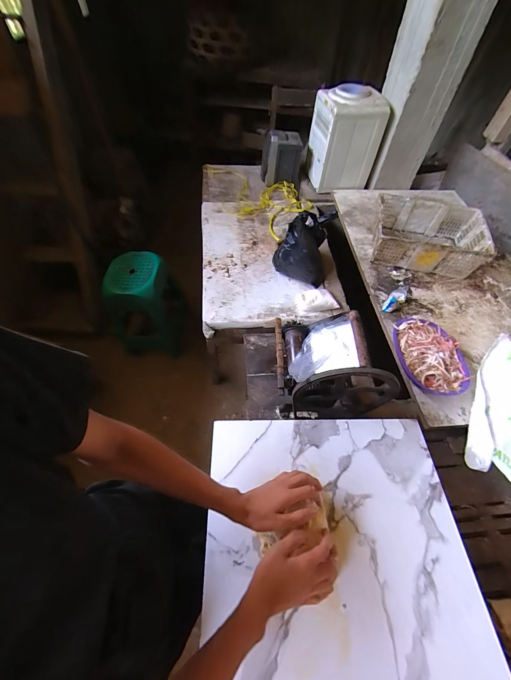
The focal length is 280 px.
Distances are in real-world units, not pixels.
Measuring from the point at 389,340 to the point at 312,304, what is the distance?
327mm

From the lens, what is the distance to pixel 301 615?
47.9 centimetres

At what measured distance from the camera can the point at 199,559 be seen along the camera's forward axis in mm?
508

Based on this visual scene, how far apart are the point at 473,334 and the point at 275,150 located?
1.44m

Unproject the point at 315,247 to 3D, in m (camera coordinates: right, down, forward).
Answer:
(0.260, -0.403, 1.218)

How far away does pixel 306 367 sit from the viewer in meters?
0.66

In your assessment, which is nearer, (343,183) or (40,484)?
(40,484)

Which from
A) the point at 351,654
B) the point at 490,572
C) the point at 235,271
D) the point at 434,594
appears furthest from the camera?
the point at 235,271

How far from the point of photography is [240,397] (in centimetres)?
153.7

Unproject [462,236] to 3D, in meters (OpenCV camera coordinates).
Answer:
(1.039, -0.520, 1.407)

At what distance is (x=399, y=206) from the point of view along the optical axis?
1407 mm

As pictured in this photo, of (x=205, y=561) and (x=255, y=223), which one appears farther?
(x=255, y=223)

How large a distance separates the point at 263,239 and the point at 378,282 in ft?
2.01

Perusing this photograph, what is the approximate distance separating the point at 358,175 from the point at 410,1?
28.02 inches

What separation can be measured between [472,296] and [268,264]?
3.025 ft

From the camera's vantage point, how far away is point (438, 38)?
1.24m

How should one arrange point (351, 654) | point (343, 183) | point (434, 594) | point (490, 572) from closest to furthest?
1. point (351, 654)
2. point (434, 594)
3. point (490, 572)
4. point (343, 183)

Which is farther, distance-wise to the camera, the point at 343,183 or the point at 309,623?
the point at 343,183

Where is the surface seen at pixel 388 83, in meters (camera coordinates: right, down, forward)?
(0.694, -1.337, 1.459)

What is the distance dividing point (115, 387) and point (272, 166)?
63.38 inches

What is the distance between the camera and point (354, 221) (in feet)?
5.04

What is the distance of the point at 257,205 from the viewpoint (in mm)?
1614

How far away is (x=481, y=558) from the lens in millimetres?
858
